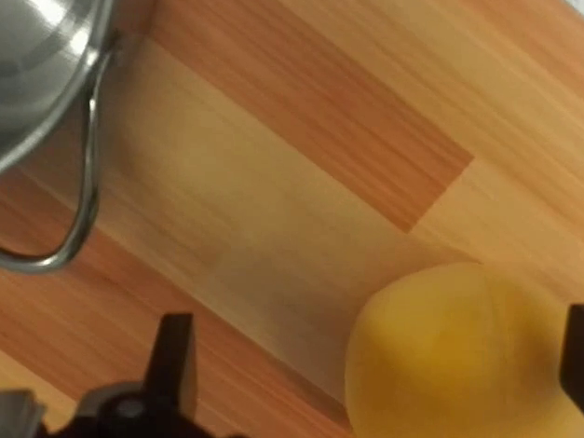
Input: The surface at [306, 267] is less than 40 cm from camera, true? Return a boolean.
Output: true
Input: At what distance from the camera does the surface at [264, 423] appear?
Output: In camera coordinates, the surface at [264, 423] has a depth of 26.6 cm.
Input: closest to cam between the surface at [62, 9] and the surface at [105, 307]?
Output: Comparing how far the surface at [62, 9] and the surface at [105, 307] are from the camera, the nearer is the surface at [62, 9].
Input: Check whether the surface at [320, 184] lies at a greater depth than the surface at [576, 316]. Return a boolean.
Output: true
